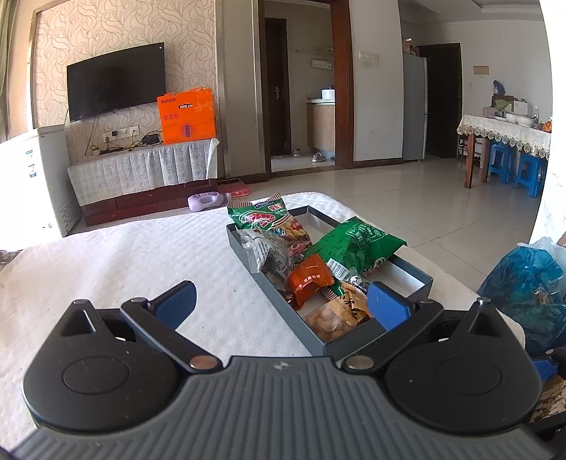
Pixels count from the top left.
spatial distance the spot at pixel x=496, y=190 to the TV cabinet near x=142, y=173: 351 cm.
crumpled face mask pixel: Can't see any crumpled face mask.
